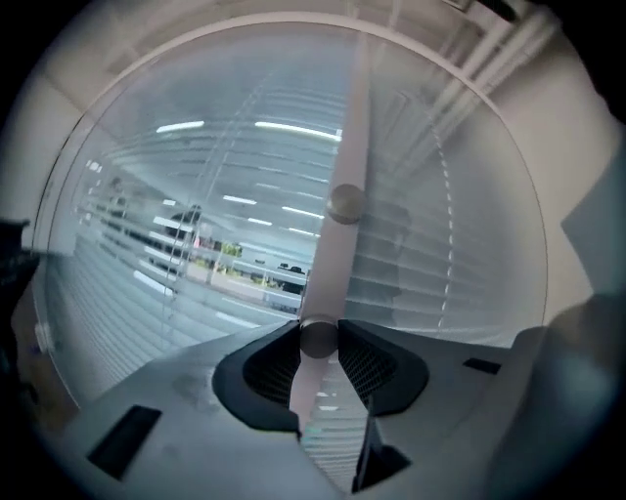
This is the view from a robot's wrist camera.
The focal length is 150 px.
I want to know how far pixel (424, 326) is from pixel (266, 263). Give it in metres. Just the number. 0.190
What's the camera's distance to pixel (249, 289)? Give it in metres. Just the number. 0.132
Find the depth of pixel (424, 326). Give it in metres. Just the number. 0.138
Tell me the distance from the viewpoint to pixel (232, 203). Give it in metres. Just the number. 0.137
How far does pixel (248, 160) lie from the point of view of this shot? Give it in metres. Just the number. 0.144
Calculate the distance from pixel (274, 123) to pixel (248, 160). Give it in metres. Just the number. 0.066
